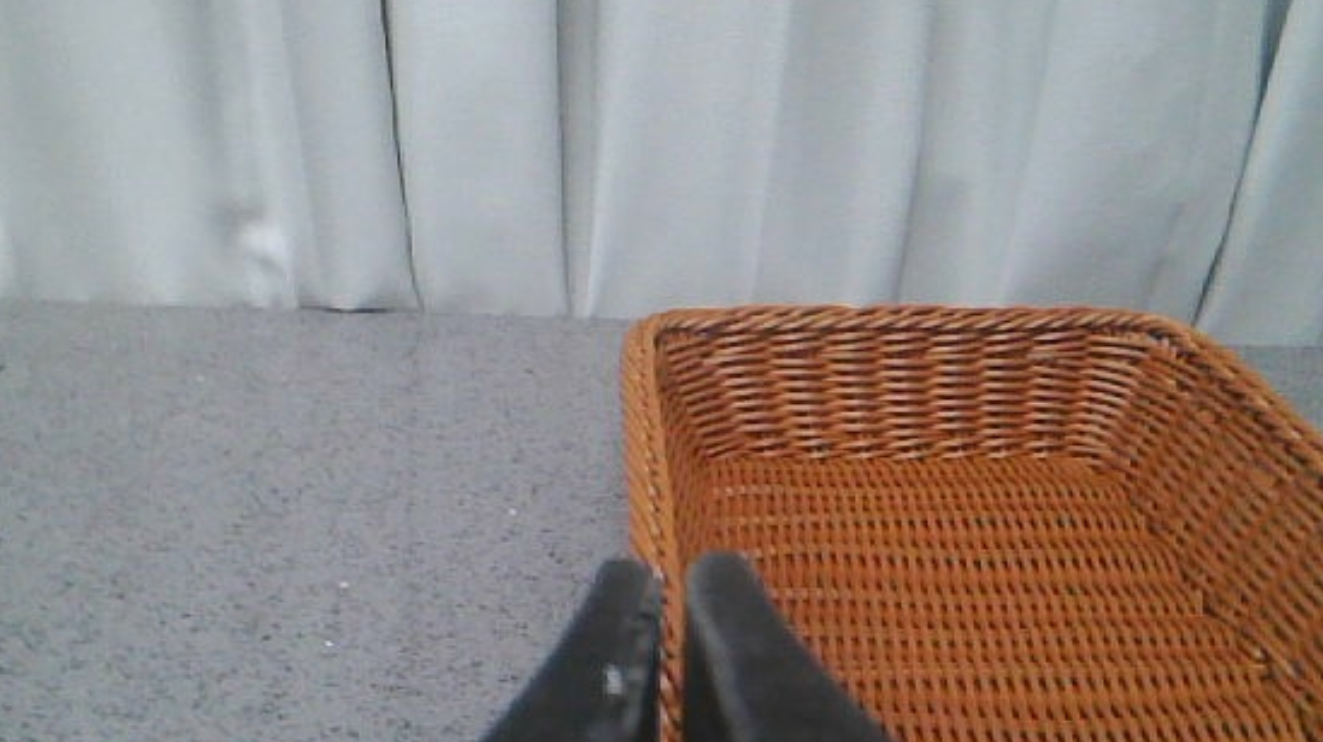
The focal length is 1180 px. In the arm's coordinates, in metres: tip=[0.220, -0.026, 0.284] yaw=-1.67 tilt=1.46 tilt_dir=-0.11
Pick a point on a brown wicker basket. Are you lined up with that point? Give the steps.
Brown wicker basket: at (1104, 584)
Spot straight below the gripper: below the picture
Gap right in the picture ~ 0.175 m
Gap up in the picture ~ 0.254 m
Picture right, in the arm's axes = (cos(yaw), sin(yaw)) = (cos(-1.67), sin(-1.67)) = (-0.099, -0.995)
Picture up, in the arm's axes = (-sin(yaw), cos(yaw)) = (0.995, -0.099)
Move = gap right * picture right + gap up * picture up = 0.175 * (-0.099, -0.995) + 0.254 * (0.995, -0.099) = (0.235, -0.199) m
Goal = tip + move = (0.220, -0.026) + (0.235, -0.199) = (0.455, -0.225) m
Length of the move = sqrt(0.235**2 + (-0.199)**2) = 0.308 m
Lined up (within 0.02 m)? 0.308 >= 0.02, so no
